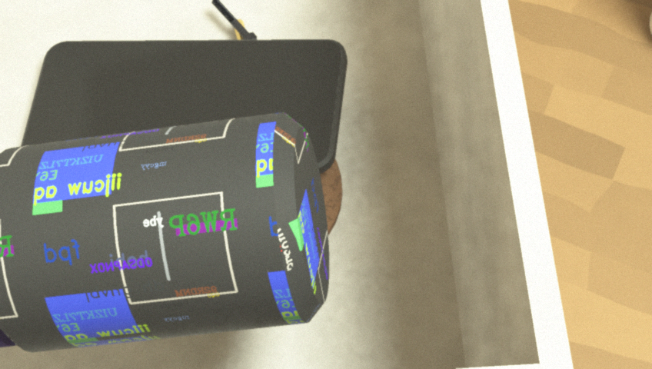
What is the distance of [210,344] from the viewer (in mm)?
579

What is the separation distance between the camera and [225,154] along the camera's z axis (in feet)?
1.497

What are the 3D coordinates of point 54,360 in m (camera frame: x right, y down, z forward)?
(-0.116, 0.075, 0.575)

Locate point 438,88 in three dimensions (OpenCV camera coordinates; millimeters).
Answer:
(51, -44, 615)

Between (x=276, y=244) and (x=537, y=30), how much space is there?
281 millimetres

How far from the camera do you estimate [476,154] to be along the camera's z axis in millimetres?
499

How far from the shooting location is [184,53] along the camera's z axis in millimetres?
642

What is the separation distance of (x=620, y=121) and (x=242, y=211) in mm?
264

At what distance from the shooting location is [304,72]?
24.60 inches

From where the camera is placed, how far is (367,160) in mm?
632

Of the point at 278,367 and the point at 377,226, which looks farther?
the point at 377,226

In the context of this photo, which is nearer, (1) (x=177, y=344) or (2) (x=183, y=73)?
(1) (x=177, y=344)

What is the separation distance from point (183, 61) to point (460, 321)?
0.594 ft

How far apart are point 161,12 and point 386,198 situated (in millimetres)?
159

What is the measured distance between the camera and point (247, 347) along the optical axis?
0.578 m

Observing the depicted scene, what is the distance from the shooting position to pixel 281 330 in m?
0.582

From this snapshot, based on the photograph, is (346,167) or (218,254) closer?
(218,254)
